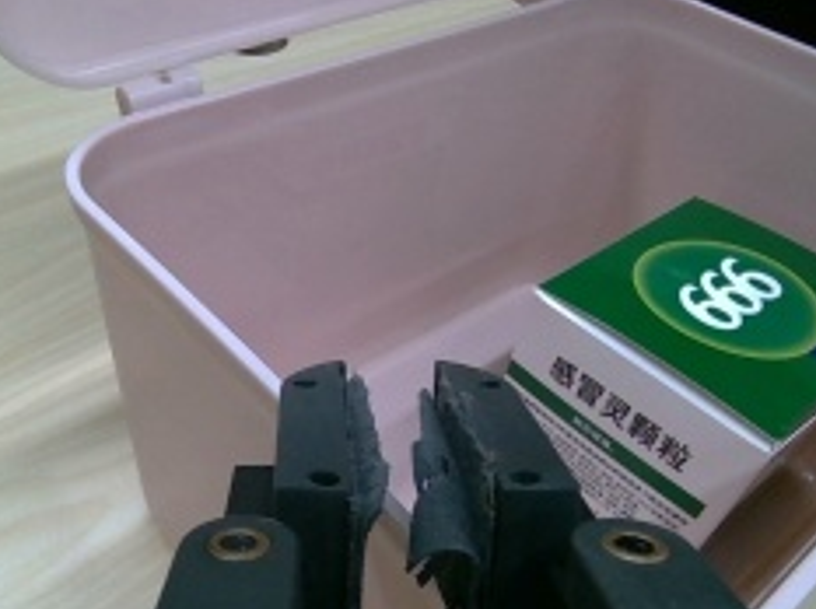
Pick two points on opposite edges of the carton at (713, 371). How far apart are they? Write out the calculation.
Physical size ≈ 7.6 cm
Opposite edges: (593, 255), (787, 442)
Apparent size = √((787 - 593)² + (442 - 255)²) = 269 px
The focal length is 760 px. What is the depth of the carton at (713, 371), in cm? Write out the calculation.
Distance from the camera = focal length × physical size / apparent size = 760 × 7.6 / 269 = 21.5 cm
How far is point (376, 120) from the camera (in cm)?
22.0
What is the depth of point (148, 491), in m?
0.233
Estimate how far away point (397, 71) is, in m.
0.214
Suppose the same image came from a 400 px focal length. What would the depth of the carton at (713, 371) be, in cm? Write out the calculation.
Distance from the camera = focal length × physical size / apparent size = 400 × 7.6 / 269 = 11.3 cm
